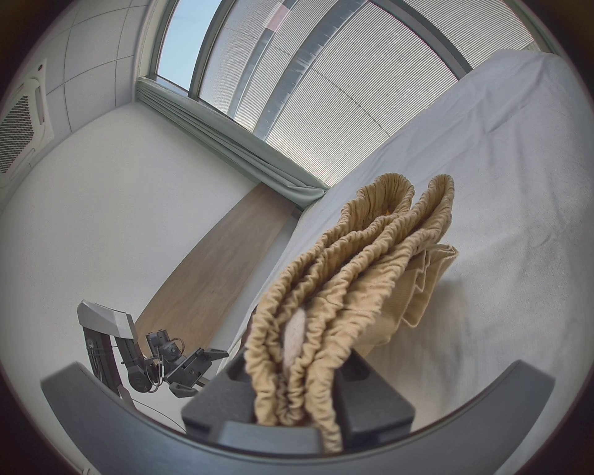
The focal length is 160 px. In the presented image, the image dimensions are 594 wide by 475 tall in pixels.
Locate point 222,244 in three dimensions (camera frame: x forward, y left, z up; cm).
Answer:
(97.8, 47.6, -4.2)

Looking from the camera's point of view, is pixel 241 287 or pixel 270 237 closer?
pixel 241 287

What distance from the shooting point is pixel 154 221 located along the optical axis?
82.3 cm

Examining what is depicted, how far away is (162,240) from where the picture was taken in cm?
81.1

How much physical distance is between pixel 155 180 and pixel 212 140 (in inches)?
22.86

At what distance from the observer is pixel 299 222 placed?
1.286m

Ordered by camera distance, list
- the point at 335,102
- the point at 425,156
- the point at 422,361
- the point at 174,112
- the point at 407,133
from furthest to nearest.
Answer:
the point at 174,112 > the point at 335,102 > the point at 407,133 > the point at 425,156 > the point at 422,361

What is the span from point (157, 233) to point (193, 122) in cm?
102.0

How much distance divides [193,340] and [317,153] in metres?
1.430

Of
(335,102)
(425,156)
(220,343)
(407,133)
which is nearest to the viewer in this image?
(425,156)

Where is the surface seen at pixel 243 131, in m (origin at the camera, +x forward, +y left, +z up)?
(1.077, 0.417, 0.826)

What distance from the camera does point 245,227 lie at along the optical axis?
1114 millimetres

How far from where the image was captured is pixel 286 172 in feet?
4.006

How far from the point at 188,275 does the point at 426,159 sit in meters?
1.178

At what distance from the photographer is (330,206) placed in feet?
2.868

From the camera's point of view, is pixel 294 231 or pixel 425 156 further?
pixel 294 231

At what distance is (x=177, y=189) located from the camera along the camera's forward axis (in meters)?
0.990

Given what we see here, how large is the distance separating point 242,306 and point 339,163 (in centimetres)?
118.0

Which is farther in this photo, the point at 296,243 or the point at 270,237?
the point at 270,237

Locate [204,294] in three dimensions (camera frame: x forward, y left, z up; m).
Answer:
(0.796, 0.516, -0.315)

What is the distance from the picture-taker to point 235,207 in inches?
44.94

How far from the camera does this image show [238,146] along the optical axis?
115.1 centimetres

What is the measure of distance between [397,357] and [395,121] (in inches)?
48.29
